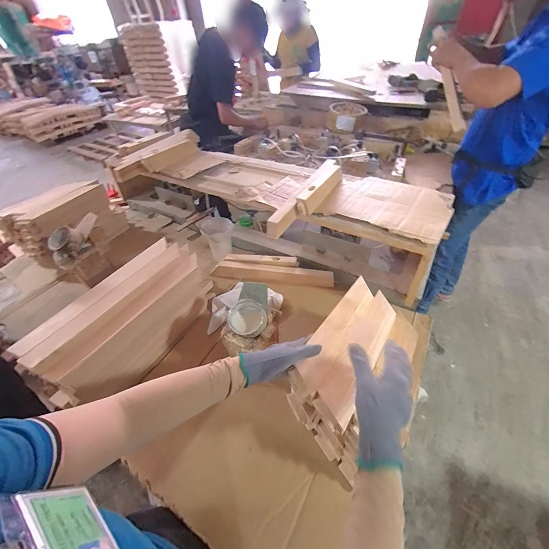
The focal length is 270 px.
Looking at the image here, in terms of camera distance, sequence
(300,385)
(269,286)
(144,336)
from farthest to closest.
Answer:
(269,286)
(144,336)
(300,385)

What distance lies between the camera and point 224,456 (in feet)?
1.952

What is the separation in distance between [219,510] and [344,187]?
35.95 inches

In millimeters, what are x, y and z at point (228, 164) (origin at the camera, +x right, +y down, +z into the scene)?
(-196, -467, 1148)

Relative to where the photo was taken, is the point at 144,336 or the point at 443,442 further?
the point at 443,442

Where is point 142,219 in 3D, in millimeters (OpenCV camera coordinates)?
(-661, -274, 1356)

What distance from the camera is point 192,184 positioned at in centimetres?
105.9

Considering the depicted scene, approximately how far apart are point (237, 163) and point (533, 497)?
1.786m

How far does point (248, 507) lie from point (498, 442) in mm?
1264

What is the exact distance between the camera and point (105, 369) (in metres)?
0.663

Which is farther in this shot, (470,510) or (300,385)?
(470,510)

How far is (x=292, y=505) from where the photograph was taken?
531mm

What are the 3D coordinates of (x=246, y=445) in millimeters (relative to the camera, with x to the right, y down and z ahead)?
(-62, 381, 605)

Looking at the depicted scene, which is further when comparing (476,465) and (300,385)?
(476,465)

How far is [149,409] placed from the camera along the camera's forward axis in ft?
1.248

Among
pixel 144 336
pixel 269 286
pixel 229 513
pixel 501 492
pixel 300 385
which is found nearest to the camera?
pixel 300 385

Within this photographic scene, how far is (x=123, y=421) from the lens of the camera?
35.6 cm

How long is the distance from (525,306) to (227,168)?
207.6 cm

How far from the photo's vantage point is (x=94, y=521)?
0.244 metres

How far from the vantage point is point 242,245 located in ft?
3.627

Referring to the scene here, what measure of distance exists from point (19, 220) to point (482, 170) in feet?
6.138

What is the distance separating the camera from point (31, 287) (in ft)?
3.503

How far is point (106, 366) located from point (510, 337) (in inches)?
80.99
